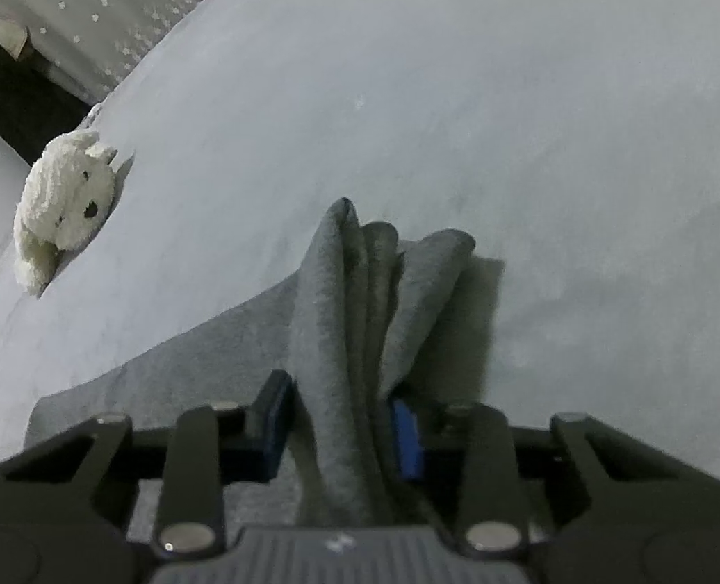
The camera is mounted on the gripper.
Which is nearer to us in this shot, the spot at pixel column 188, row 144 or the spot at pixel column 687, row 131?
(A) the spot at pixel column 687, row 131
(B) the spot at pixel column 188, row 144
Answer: (A) the spot at pixel column 687, row 131
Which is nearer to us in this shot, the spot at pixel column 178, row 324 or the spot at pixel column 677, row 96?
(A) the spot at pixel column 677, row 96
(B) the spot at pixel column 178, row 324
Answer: (A) the spot at pixel column 677, row 96
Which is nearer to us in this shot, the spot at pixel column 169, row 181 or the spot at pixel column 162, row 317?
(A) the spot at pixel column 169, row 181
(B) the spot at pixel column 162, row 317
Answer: (B) the spot at pixel column 162, row 317
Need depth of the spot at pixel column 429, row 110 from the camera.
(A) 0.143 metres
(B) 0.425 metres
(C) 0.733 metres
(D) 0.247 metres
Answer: (D) 0.247 metres
